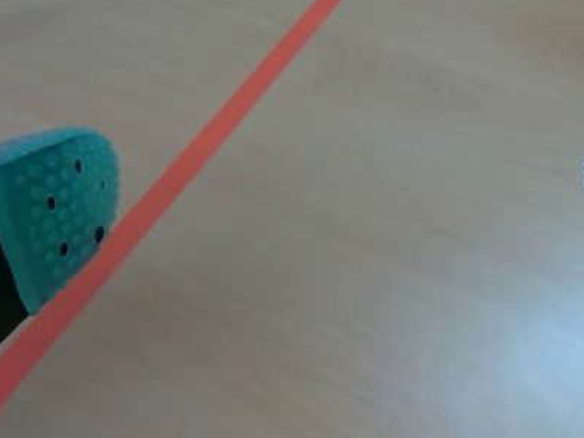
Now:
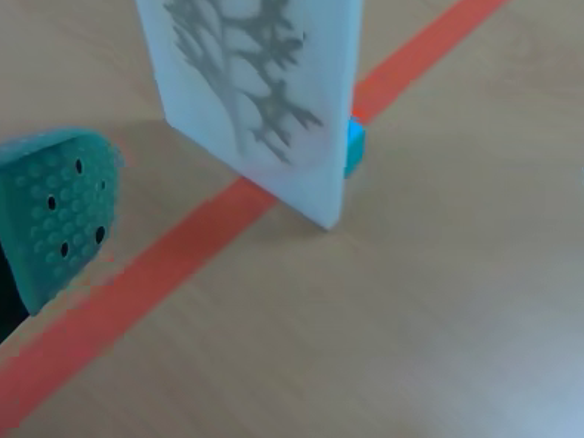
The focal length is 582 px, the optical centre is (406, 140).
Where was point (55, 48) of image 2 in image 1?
[24, 122]
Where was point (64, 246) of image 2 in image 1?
on the gripper
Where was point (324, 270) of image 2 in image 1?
[230, 212]
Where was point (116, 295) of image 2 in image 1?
[112, 252]
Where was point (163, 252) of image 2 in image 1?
[133, 224]
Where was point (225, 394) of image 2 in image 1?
[187, 283]
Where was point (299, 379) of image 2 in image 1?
[226, 267]
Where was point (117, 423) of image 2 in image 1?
[132, 310]
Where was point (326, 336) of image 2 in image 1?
[237, 244]
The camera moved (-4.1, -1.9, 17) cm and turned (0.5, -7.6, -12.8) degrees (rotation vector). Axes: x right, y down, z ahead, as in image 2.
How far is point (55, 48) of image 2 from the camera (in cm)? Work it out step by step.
Same point in image 1: (24, 122)
Lens distortion: too large to triangulate
Depth ≈ 27.5 cm
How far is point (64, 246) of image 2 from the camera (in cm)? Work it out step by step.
Same point in image 1: it moves with the camera, so can't triangulate
Depth ≈ 9.9 cm
